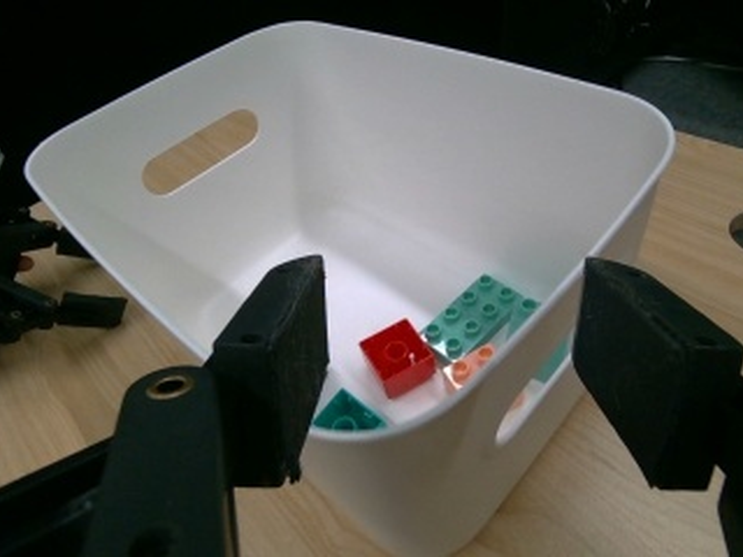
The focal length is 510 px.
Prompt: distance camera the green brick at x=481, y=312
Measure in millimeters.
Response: 300 millimeters

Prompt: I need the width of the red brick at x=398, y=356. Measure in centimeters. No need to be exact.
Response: 3 centimeters

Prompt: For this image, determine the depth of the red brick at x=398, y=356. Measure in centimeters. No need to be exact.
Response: 29 centimeters

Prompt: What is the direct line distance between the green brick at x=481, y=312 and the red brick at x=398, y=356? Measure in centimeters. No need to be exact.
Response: 6 centimeters

